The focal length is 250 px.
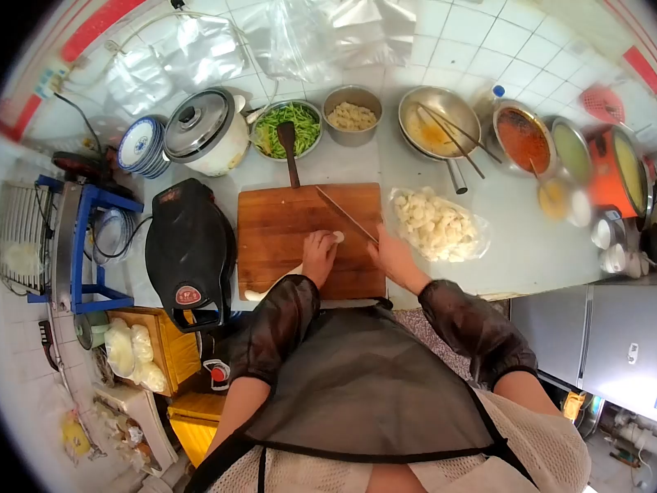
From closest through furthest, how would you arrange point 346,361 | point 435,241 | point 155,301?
point 346,361
point 435,241
point 155,301

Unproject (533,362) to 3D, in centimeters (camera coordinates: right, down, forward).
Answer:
(29.5, 17.0, 24.8)

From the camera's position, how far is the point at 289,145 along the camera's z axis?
634 millimetres

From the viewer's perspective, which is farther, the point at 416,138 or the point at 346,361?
the point at 416,138

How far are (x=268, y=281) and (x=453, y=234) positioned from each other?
19.81 inches

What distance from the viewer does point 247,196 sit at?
0.660m

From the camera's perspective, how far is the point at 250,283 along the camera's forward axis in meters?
0.645

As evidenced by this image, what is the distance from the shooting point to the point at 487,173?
2.121 ft

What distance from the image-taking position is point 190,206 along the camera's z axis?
0.575 metres

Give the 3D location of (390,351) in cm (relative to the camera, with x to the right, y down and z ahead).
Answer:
(8.3, 14.4, 31.7)

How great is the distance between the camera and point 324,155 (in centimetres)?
67.0

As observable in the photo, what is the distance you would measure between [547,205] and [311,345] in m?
0.844

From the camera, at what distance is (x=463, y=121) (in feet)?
1.876

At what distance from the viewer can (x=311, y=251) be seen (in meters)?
0.564

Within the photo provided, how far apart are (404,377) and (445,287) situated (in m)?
0.195

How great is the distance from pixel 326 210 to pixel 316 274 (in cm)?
17.6

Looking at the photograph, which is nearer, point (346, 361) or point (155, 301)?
point (346, 361)

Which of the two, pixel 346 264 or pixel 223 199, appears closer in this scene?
pixel 346 264

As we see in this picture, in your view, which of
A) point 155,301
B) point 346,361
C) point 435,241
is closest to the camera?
point 346,361

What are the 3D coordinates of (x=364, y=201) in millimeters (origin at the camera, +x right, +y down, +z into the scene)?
(90, -115, 636)

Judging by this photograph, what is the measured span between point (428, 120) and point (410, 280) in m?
0.498

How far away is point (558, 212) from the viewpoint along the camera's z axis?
59.0 cm

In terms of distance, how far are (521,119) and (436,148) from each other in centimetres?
34.5
